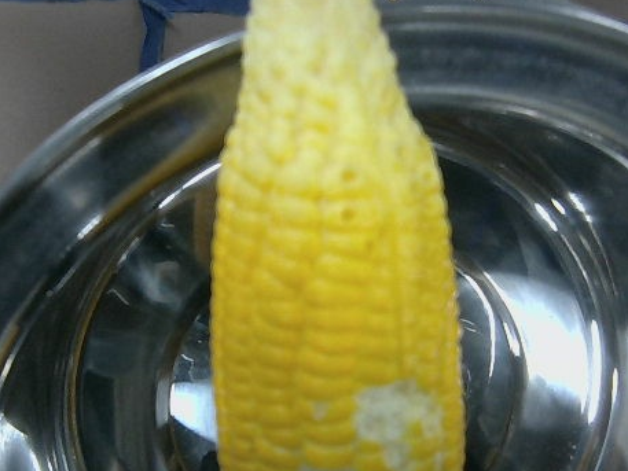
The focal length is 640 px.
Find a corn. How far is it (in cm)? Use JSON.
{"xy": [334, 313], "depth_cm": 10.3}
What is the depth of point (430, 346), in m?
0.110
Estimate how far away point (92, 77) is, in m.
0.236
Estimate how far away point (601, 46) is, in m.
0.128
